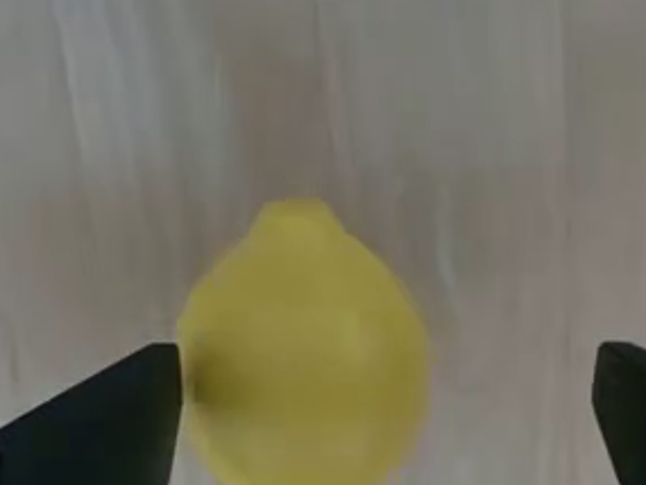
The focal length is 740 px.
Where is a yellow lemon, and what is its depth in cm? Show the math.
Position in the image: (304, 338)
Edge pixels: (206, 276), (395, 465)
Size in the image = sqrt((395 - 206)**2 + (465 - 276)**2) = 267 px
True size ~ 4.5 cm
Depth = focal length * true size / size in the image = 740 * 4.5 / 267 = 12.5 cm
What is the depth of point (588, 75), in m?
0.143
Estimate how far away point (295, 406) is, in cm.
11.6
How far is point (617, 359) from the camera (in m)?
0.101
